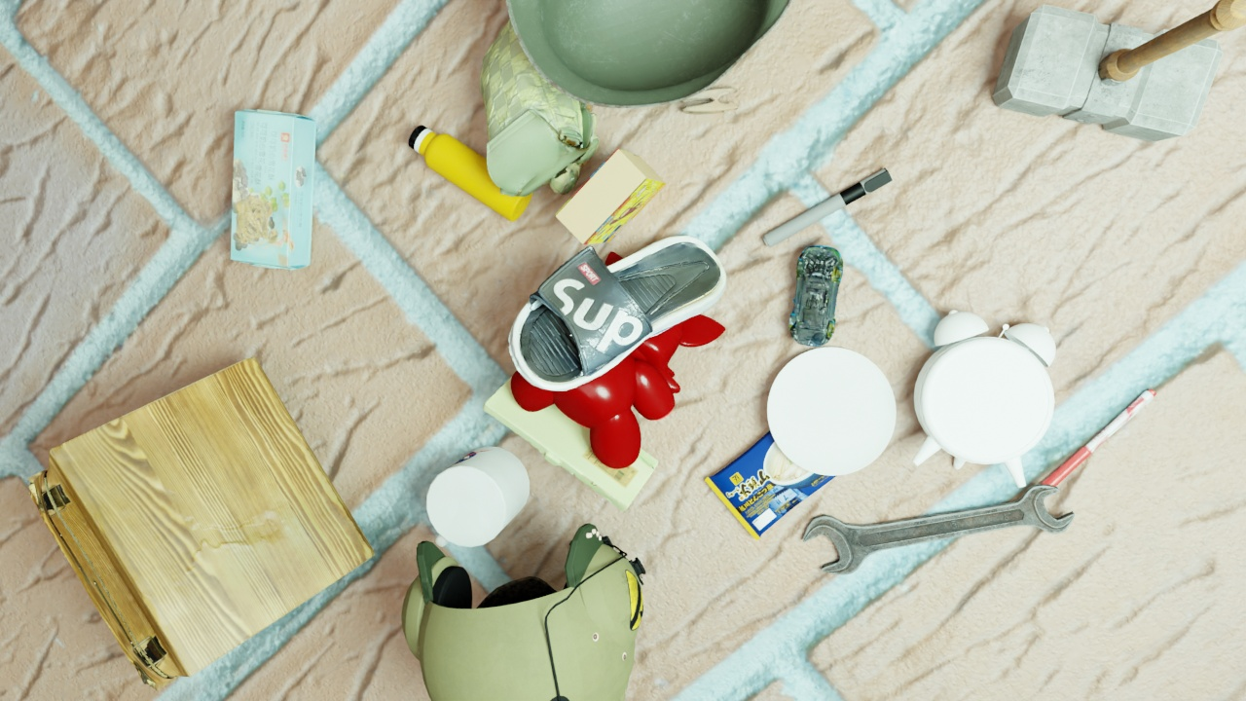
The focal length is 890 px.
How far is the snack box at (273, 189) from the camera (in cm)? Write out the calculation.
Endpoints: (278, 111), (272, 268)
Physical size ≈ 18.0 cm
Size in the image = sqrt((278 - 272)^2 + (268 - 111)^2) = 157 px
Depth = focal length * physical size / size in the image = 890 * 18.0 / 157 = 102.0 cm
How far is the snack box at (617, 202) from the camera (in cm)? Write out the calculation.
Endpoints: (645, 163), (573, 235)
Physical size ≈ 10.5 cm
Size in the image = sqrt((645 - 573)^2 + (235 - 163)^2) = 102 px
Depth = focal length * physical size / size in the image = 890 * 10.5 / 102 = 91.6 cm
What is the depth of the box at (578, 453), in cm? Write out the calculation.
Endpoints: (496, 391), (643, 487)
Physical size ≈ 19.2 cm
Size in the image = sqrt((643 - 496)^2 + (487 - 391)^2) = 176 px
Depth = focal length * physical size / size in the image = 890 * 19.2 / 176 = 97.1 cm
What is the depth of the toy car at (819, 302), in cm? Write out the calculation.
Endpoints: (822, 245), (808, 346)
Physical size ≈ 10.6 cm
Size in the image = sqrt((822 - 808)^2 + (346 - 245)^2) = 102 px
Depth = focal length * physical size / size in the image = 890 * 10.6 / 102 = 92.5 cm
